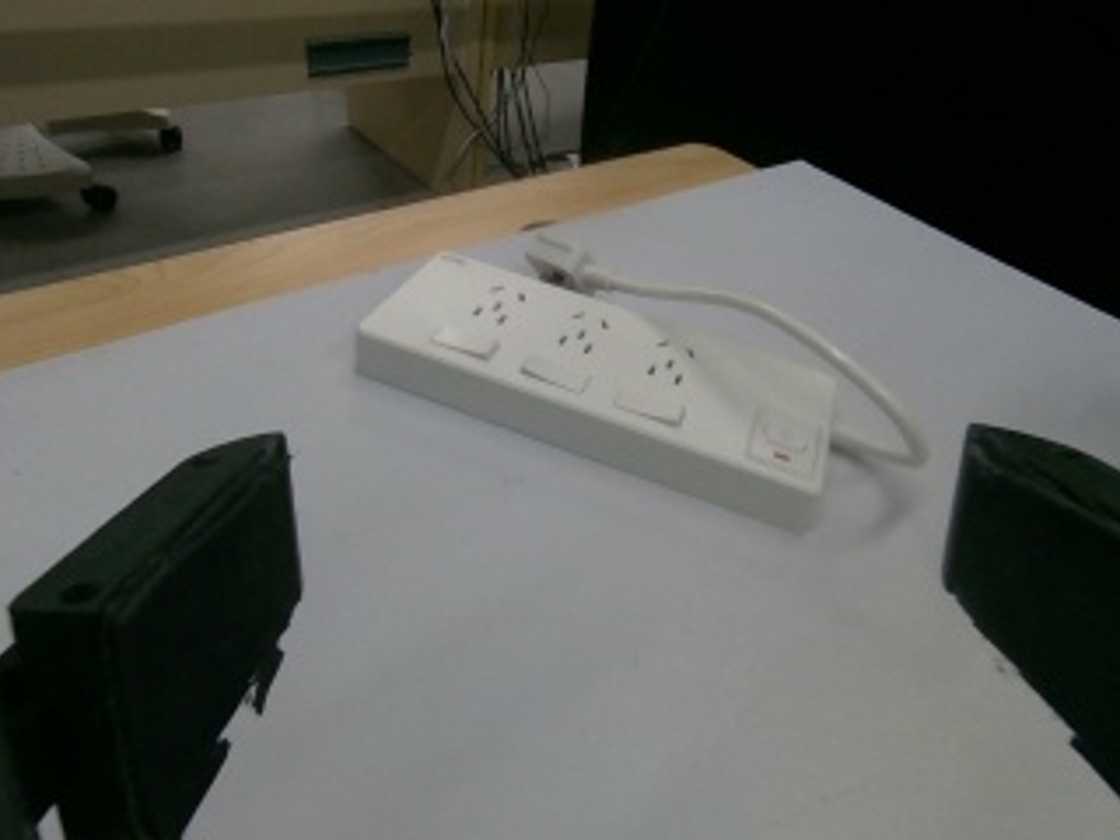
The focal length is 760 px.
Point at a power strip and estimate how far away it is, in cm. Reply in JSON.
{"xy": [687, 411], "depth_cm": 32.9}
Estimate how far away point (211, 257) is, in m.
0.455
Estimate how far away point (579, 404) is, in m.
0.323
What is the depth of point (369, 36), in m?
1.444
